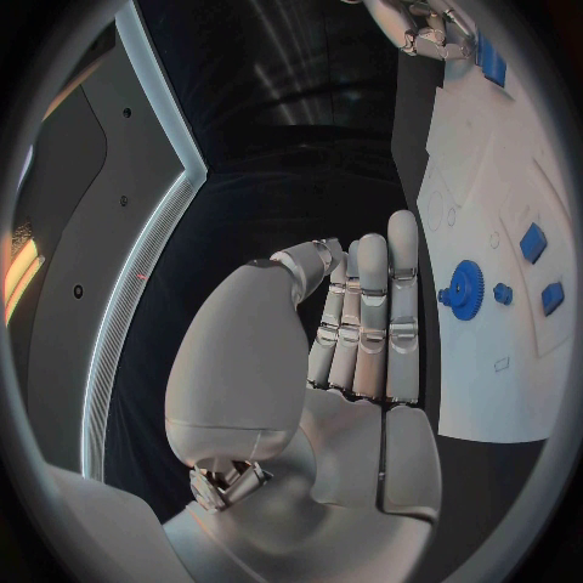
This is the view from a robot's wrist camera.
Does the surface at column 343, row 111 sit beyond the 500 millimetres mark from the camera? Yes.
the depth at the surface at column 175, row 248? Use mm. 1044
Could you tell me how far apart the surface at column 298, row 224 and the surface at column 424, row 248 really are? Use mm. 650
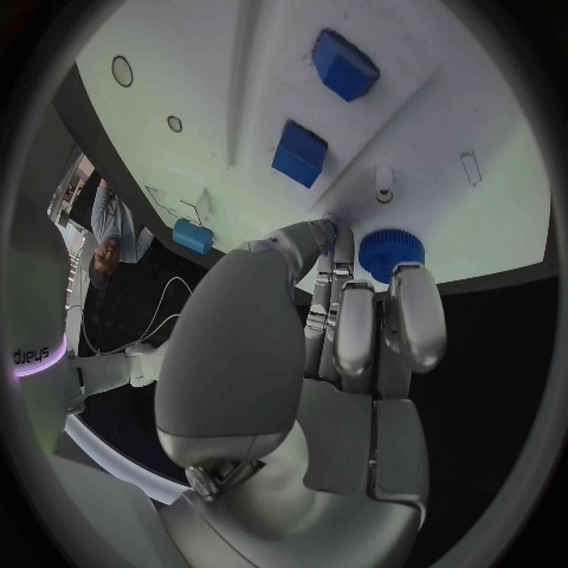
Does the blue gear @ column 392, row 250 sit beyond the 50 millimetres mark from the camera? Yes.
the depth at the surface at column 382, row 270? Use mm. 124
Could you tell me how far apart the blue gear @ column 392, row 250 and the surface at column 241, row 187 really are? Use mm. 130
